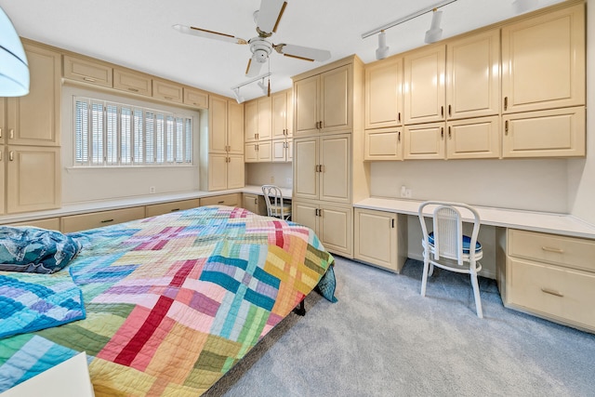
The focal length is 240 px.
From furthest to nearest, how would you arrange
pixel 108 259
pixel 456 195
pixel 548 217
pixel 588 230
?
pixel 456 195
pixel 548 217
pixel 588 230
pixel 108 259

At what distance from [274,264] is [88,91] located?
346cm

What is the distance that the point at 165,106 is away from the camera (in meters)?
3.93

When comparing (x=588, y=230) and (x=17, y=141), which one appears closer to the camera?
(x=588, y=230)

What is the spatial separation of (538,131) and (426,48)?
138 centimetres

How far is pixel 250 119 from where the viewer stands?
472cm

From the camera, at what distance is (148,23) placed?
226cm

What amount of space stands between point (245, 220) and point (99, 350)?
1473mm

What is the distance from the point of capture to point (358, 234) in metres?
3.09

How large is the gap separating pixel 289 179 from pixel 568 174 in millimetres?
3569

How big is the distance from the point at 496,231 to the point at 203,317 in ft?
9.82

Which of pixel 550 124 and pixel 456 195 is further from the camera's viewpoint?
pixel 456 195

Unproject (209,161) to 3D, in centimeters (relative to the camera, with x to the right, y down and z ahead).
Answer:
(-157, -66, 430)

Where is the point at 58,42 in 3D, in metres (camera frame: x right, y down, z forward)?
(-2.52, -1.65, 2.54)

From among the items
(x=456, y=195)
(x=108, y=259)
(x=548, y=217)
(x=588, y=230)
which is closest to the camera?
(x=108, y=259)

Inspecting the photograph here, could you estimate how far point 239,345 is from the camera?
138cm

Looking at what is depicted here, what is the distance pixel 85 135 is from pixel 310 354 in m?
3.78

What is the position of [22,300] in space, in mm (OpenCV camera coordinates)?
(-1074, 400, 944)

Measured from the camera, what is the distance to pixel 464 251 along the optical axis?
221 cm

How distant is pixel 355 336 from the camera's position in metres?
1.85

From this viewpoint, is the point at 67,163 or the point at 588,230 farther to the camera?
the point at 67,163

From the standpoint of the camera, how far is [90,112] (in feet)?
10.5

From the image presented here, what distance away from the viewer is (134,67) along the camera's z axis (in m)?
3.19
